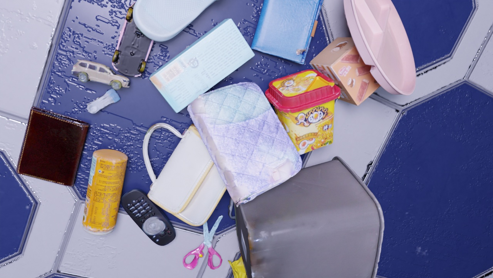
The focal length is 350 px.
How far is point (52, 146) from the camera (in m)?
0.60
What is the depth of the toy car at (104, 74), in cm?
58.5
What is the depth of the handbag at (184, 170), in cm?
65.0
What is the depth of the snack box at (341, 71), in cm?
65.5
